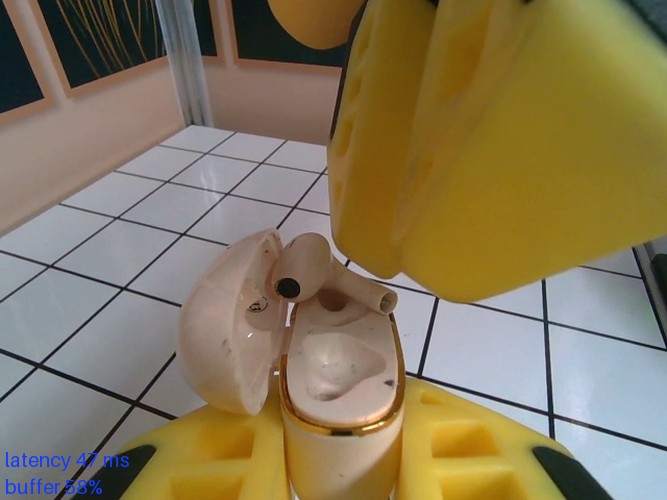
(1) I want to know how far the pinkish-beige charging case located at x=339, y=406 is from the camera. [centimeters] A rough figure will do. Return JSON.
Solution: {"value_cm": 6}
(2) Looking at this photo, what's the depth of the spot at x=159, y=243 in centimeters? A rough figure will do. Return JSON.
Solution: {"value_cm": 48}
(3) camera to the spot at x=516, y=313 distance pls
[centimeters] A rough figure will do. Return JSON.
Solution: {"value_cm": 39}
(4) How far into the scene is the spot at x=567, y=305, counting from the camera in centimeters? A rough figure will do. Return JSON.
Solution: {"value_cm": 40}
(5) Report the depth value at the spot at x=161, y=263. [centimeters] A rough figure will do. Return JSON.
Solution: {"value_cm": 45}
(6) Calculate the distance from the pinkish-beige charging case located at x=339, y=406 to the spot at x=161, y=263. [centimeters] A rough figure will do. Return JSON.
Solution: {"value_cm": 43}
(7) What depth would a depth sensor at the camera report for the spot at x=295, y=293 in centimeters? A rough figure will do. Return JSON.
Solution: {"value_cm": 9}
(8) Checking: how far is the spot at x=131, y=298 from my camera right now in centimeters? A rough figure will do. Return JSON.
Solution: {"value_cm": 40}
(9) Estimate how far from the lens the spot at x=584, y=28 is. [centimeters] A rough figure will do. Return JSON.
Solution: {"value_cm": 4}
